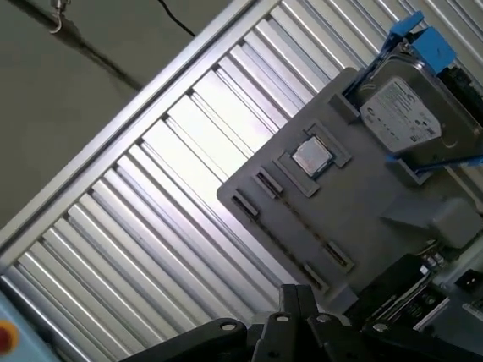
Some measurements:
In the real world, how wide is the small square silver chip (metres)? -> 0.035 m
